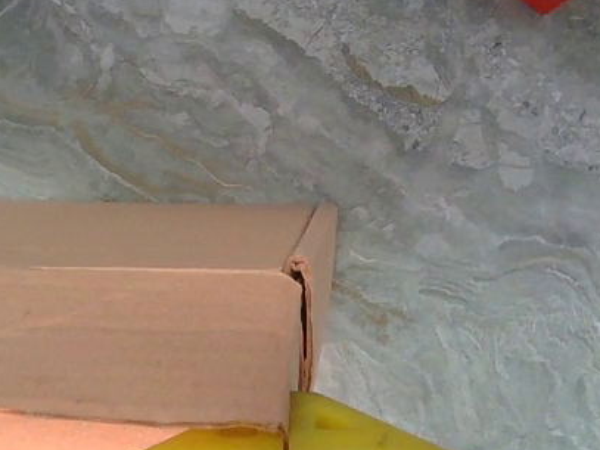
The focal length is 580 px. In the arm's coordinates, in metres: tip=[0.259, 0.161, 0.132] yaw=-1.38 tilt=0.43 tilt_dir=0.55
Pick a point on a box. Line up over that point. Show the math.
Box: pixel (19, 332)
Where the gripper would land: (335, 290)
Offset right in the picture ≈ -0.044 m
Offset up in the picture ≈ 0.015 m, after correcting for the viewing angle (in raw pixels, the point is below the landing spot)
Picture right, in the arm's axes = (cos(yaw), sin(yaw)) = (cos(-1.38), sin(-1.38)) = (0.190, -0.982)
Picture up, in the arm's axes = (-sin(yaw), cos(yaw)) = (0.982, 0.190)
Move = offset right × picture right + offset up × picture up = -0.044 × (0.190, -0.982) + 0.015 × (0.982, 0.190) = (0.006, 0.046) m
Target = tip + move = (0.259, 0.161) + (0.006, 0.046) = (0.265, 0.207) m
Distance to move = √(0.006² + 0.046²) = 0.046 m
Lined up to begin with (within 0.02 m)? 0.046 ≥ 0.02, so no
